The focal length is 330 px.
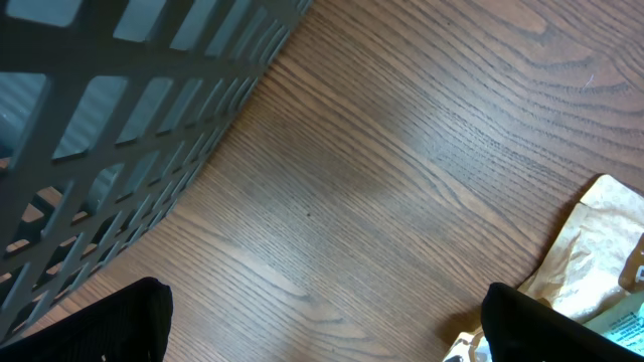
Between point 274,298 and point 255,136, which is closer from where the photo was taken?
point 255,136

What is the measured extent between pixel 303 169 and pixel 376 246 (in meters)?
0.092

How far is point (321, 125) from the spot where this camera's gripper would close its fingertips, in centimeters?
18.7

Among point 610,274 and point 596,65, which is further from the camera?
point 610,274

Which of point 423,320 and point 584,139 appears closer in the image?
point 584,139

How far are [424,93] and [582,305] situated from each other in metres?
0.210

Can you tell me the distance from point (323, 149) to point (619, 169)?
0.730ft

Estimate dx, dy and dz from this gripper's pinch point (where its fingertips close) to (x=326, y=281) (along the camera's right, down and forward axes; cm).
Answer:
(0.3, 5.7, 20.3)

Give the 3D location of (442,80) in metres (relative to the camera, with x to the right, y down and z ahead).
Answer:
(0.089, -0.075, 0.244)

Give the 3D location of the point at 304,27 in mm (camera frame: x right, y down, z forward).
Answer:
(-15, -118, 249)

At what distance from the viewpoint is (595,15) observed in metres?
0.219

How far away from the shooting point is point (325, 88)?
0.257m

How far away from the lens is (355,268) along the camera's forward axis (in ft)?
0.955

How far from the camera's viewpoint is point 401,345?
303 mm

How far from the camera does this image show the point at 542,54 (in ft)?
0.753

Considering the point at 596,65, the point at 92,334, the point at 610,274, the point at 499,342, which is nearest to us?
the point at 92,334

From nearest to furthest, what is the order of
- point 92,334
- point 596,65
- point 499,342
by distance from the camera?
point 92,334, point 499,342, point 596,65

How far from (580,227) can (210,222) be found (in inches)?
12.16

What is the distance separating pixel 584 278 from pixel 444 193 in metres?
0.128

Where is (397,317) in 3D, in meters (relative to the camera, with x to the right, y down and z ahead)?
(0.068, 0.124, 0.297)

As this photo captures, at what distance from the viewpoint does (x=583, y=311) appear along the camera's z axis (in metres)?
0.256

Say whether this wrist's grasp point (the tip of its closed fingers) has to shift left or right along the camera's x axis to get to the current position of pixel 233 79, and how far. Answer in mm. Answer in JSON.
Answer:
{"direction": "left", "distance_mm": 51}

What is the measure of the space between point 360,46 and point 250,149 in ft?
0.400

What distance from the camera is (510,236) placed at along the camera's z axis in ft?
0.866

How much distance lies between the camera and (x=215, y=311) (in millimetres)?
325

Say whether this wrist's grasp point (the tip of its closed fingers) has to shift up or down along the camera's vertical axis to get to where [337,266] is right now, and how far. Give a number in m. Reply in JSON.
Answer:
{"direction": "down", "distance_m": 0.043}

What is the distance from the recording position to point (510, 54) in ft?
0.762
